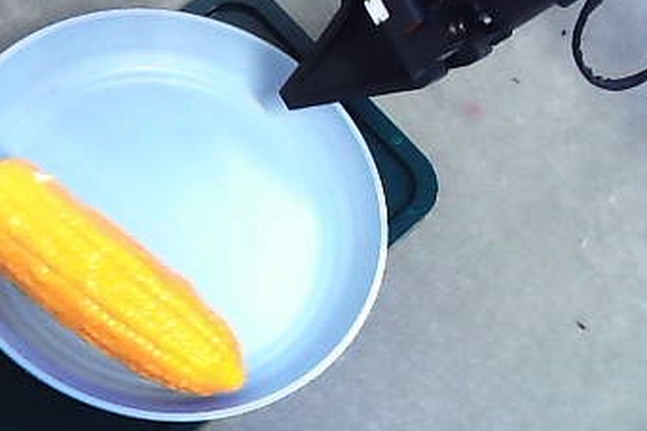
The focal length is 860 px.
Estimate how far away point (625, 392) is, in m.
0.457
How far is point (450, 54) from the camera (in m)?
0.388
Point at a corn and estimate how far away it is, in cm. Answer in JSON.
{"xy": [65, 255], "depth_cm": 34.5}
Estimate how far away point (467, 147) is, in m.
0.483
